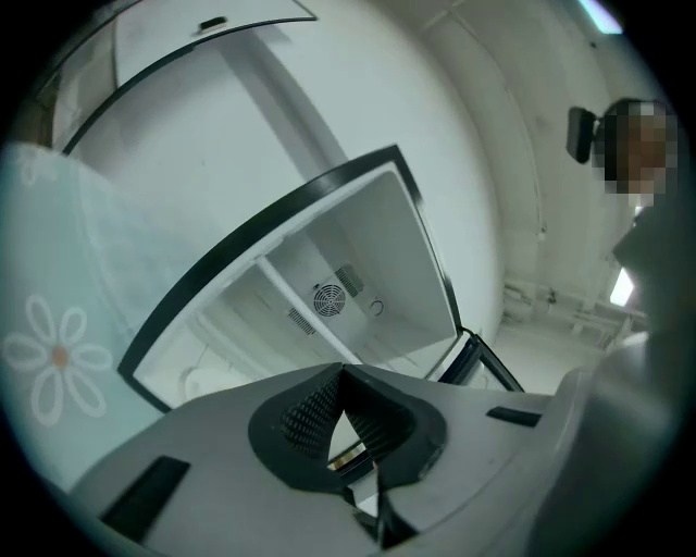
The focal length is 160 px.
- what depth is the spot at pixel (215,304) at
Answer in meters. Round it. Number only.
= 0.28
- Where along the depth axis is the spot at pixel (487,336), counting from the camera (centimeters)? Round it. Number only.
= 179
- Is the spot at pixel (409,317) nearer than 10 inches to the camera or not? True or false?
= false
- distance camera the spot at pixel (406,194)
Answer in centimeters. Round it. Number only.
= 19
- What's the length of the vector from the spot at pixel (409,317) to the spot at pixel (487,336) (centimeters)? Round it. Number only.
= 234
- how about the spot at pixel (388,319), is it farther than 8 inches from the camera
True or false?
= true
